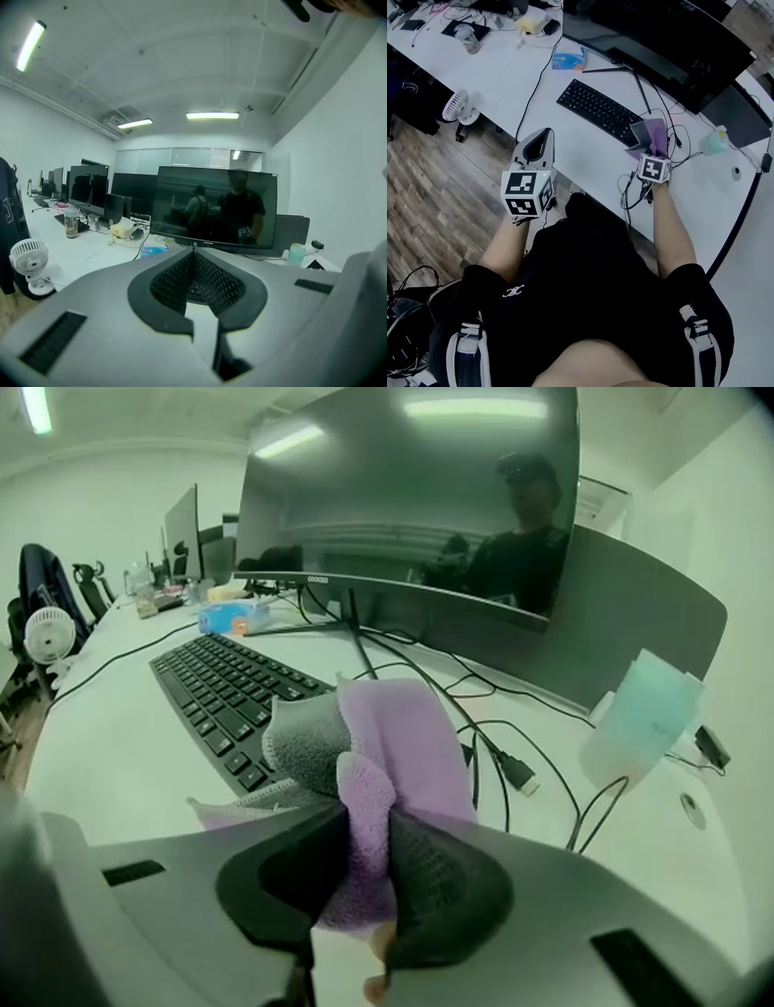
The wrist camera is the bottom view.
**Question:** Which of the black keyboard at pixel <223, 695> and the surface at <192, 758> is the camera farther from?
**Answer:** black keyboard at pixel <223, 695>

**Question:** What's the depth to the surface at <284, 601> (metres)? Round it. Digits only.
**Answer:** 0.61

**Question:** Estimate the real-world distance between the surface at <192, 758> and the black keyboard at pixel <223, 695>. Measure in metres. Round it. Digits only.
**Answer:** 0.07

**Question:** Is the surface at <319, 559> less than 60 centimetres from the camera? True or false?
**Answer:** true

